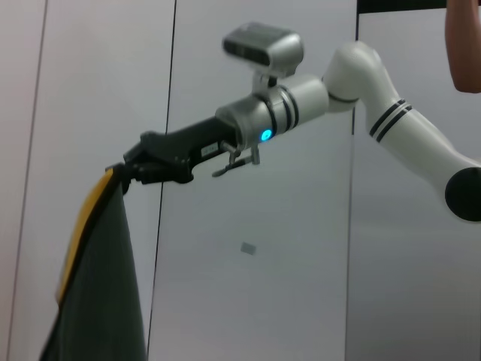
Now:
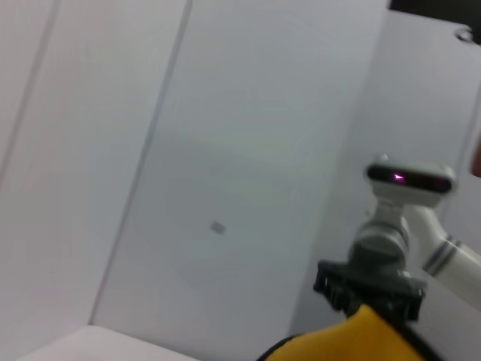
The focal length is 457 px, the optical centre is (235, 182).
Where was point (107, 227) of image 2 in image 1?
[144, 265]
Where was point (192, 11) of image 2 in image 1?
[185, 48]
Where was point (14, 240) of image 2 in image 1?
[51, 281]
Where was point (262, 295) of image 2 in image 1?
[311, 305]
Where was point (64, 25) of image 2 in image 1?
[62, 74]
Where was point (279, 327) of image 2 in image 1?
[336, 335]
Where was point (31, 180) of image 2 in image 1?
[58, 222]
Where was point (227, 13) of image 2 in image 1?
[217, 42]
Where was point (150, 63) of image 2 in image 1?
[155, 102]
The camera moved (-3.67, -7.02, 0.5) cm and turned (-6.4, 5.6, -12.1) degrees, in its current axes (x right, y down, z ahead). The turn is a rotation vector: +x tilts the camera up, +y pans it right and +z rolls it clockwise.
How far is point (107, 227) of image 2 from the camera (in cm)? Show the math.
In image 1: (144, 265)
Lens distortion: small
With the camera's turn undone = (144, 265) rotated by (6.4, -5.6, 12.1) degrees = (88, 189)
Disparity in y = 189 − 227 = -38 px
Pixels from centre = 189 − 182 = 7 px
Depth = (focal length × move down − pixels from centre × move ahead) / disparity = (457 × (-7.02) − 7 × 0.5) / (-38) = (-3208.14 − 3.5) / (-38) = -3211.64 / (-38) = 84.5 cm
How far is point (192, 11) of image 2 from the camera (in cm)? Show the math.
In image 1: (185, 48)
Lens distortion: small
With the camera's turn undone = (185, 48) rotated by (6.4, -5.6, 12.1) degrees = (173, -24)
Disparity in y = -24 − 11 = -35 px
Pixels from centre = -24 − 182 = -206 px
Depth = (focal length × move down − pixels from centre × move ahead) / disparity = (457 × (-7.02) − (-206) × 0.5) / (-35) = (-3208.14 − (-103)) / (-35) = -3105.14 / (-35) = 88.7 cm
